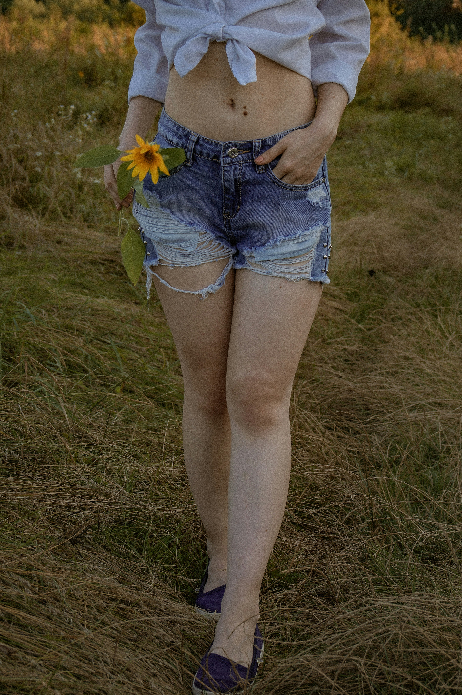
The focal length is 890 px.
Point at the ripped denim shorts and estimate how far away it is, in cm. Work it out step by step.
Position in the image: (233, 212)
Opposite edges: (144, 188), (329, 237)
Size in the image = sqrt((329 - 144)^2 + (237 - 188)^2) = 191 px
Real size: about 32.7 cm
Distance from the camera = focal length * real size / size in the image = 890 * 32.7 / 191 = 152.4 cm
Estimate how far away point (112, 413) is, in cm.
233.0
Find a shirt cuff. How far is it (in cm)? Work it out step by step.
Position in the image: (336, 76)
Opposite edges: (311, 70), (357, 82)
Size in the image = sqrt((357 - 311)^2 + (82 - 70)^2) = 48 px
Real size: about 8.2 cm
Distance from the camera = focal length * real size / size in the image = 890 * 8.2 / 48 = 152.0 cm
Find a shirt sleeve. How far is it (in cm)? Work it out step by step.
Position in the image: (149, 62)
Opposite edges: (149, 97), (152, 3)
Size in the image = sqrt((152 - 149)^2 + (97 - 3)^2) = 94 px
Real size: about 17.6 cm
Distance from the camera = focal length * real size / size in the image = 890 * 17.6 / 94 = 166.6 cm
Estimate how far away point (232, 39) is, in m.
1.45
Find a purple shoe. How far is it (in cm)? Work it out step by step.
Position in the image: (209, 600)
Opposite edges: (207, 563), (210, 619)
Size in the image = sqrt((210 - 207)^2 + (619 - 563)^2) = 56 px
Real size: about 11.0 cm
Distance from the camera = focal length * real size / size in the image = 890 * 11.0 / 56 = 174.8 cm
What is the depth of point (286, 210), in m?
1.50
